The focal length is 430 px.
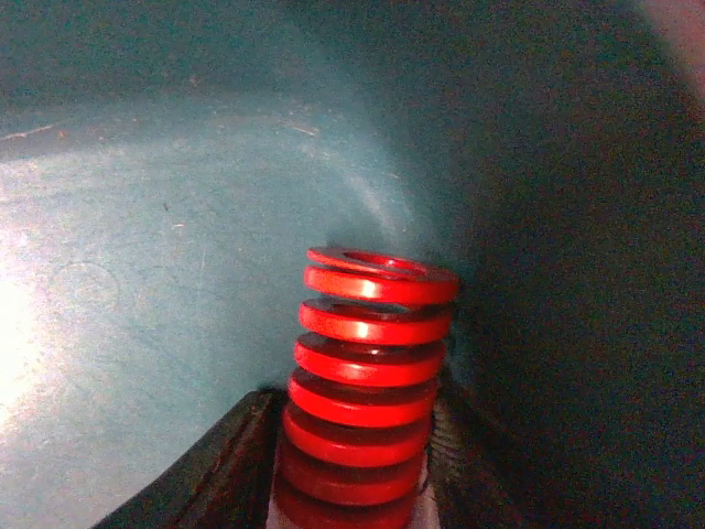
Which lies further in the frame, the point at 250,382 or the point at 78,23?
the point at 250,382

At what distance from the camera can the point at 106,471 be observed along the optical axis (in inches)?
3.60

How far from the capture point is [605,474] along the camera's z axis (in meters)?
0.060

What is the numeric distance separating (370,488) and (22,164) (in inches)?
3.41

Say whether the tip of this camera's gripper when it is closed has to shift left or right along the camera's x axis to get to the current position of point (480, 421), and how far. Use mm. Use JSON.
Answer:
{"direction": "right", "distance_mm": 22}

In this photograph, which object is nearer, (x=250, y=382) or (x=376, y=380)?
(x=376, y=380)

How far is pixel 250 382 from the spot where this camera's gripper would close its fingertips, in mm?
24

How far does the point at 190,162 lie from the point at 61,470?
0.070m

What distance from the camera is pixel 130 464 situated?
9.3 centimetres

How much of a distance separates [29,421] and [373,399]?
7.1cm

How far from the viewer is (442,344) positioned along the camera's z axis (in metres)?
0.083

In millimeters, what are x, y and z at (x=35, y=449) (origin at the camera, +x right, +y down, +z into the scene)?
(-64, 38, 87)

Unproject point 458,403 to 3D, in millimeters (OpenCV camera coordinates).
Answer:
(21, 26, 80)

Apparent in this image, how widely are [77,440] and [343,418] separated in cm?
6.0

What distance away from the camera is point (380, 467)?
0.248 ft

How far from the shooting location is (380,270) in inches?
2.97

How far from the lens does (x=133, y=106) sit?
83mm

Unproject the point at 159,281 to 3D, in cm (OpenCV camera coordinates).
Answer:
(-4.0, 0.4, 8.9)

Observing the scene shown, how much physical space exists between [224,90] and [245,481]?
7.3cm

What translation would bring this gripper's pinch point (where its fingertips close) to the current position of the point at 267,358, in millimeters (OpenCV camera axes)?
(-19, -11, 1)

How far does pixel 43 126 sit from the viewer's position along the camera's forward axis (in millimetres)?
79

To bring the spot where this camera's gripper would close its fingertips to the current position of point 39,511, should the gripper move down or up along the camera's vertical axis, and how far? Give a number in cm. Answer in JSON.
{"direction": "down", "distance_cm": 1.9}

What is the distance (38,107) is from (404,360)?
8.1 cm

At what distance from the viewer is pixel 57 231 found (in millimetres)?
83
